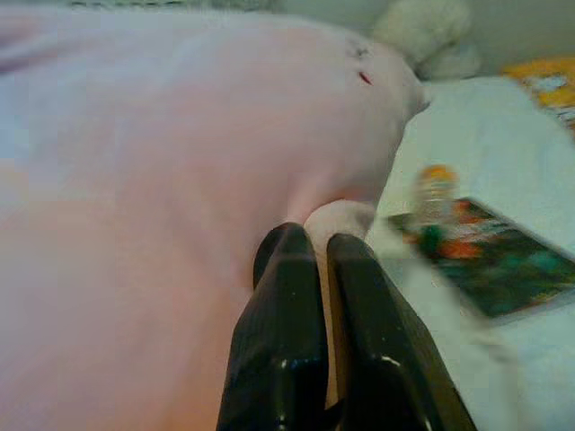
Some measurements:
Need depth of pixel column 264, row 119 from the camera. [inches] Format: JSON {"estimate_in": 5.4}
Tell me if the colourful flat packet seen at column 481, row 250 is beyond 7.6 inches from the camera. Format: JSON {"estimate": true}
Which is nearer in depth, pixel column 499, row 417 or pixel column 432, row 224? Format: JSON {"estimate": "pixel column 499, row 417"}
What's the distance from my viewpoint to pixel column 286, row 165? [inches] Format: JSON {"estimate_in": 5.0}
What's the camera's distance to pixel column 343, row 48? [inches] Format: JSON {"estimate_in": 7.6}
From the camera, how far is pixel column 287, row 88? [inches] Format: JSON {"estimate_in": 6.0}
